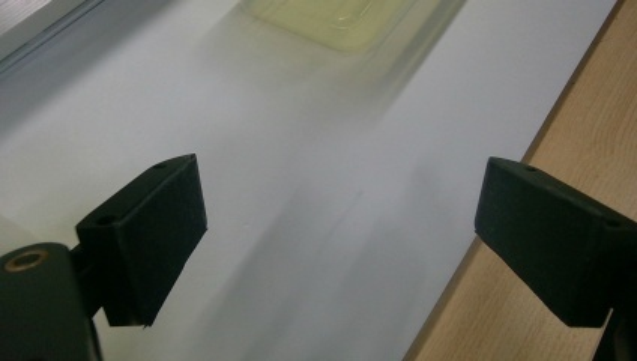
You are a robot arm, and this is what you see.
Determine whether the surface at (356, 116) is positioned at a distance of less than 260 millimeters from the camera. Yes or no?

Yes

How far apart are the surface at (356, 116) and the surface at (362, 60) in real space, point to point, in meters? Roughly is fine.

0.03 meters

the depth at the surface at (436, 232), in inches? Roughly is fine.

5 inches

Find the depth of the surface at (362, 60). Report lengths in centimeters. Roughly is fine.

17 centimeters

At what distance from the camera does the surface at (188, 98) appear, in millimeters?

165 millimeters

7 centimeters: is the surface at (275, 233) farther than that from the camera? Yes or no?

Yes

